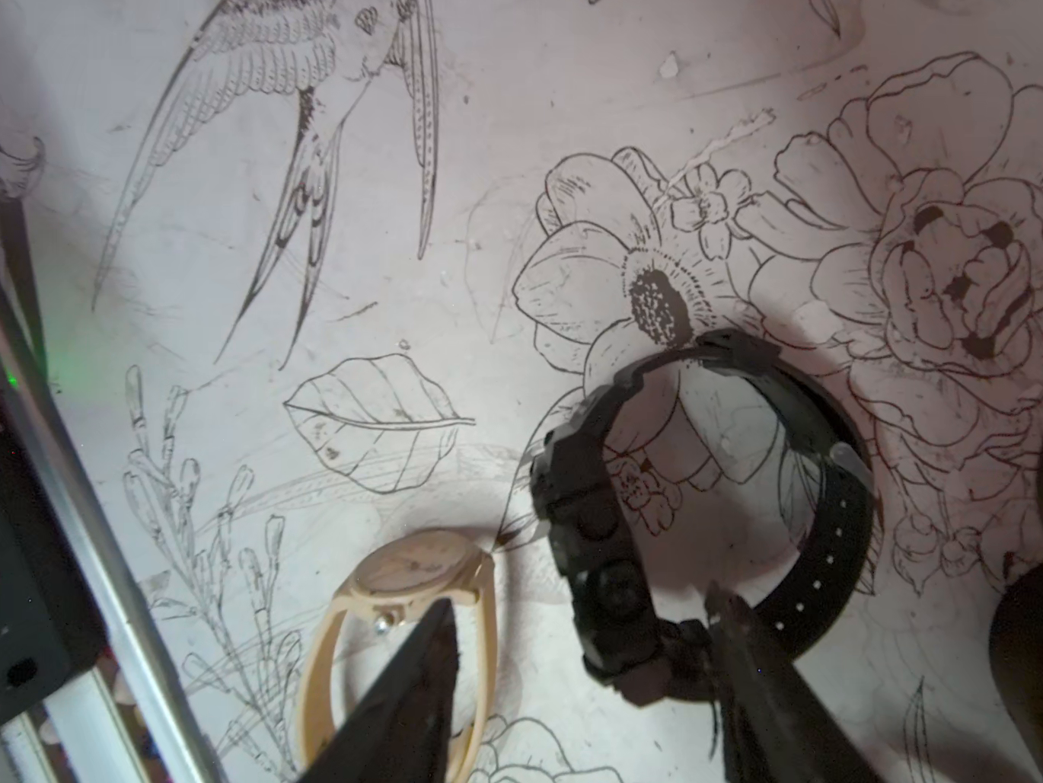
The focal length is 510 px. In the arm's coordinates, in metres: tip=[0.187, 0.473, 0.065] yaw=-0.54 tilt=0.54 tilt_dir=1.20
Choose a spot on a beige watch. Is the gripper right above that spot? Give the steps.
Beige watch: at (428, 566)
Where the gripper would land: (593, 604)
Gap right in the picture: about -0.045 m
Gap up in the picture: about -0.003 m
Picture right, in the arm's axes = (cos(yaw), sin(yaw)) = (cos(-0.54), sin(-0.54)) = (0.858, -0.514)
Picture up, in the arm's axes = (-sin(yaw), cos(yaw)) = (0.514, 0.858)
Move = gap right * picture right + gap up * picture up = -0.045 * (0.858, -0.514) + (-0.003) * (0.514, 0.858) = (-0.040, 0.021) m
Goal = tip + move = (0.187, 0.473) + (-0.040, 0.021) = (0.147, 0.494) m
Distance to move = sqrt((-0.040)^2 + 0.021^2) = 0.045 m
Lined up (within 0.02 m)? 0.045 >= 0.02, so no
